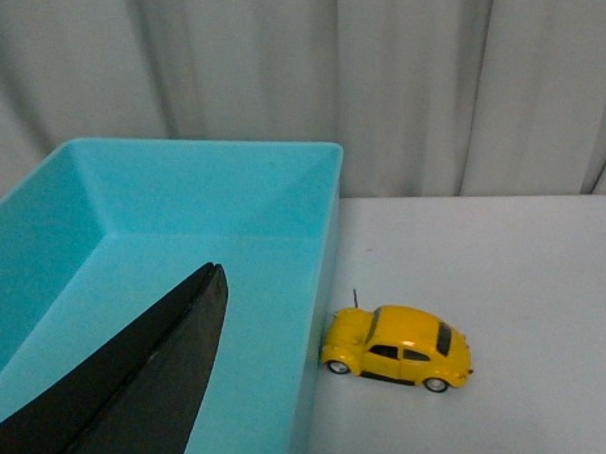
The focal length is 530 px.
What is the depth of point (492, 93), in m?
0.480
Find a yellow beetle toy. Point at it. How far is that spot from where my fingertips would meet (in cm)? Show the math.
Where the fingertips would meet: at (427, 267), depth ≈ 10.2 cm
Yellow beetle toy: at (398, 348), depth ≈ 35.1 cm
Ahead = object depth - fingertip depth = 35.1 - 10.2 = 24.9 cm
Right of the fingertips ≈ 0.2 cm
Down from the fingertips ≈ 10.7 cm
Total distance = sqrt(ahead^2 + right^2 + down^2) = sqrt(24.9^2 + 0.2^2 + 10.7^2) = 27.1 cm
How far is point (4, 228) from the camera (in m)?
0.376
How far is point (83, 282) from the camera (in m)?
0.443
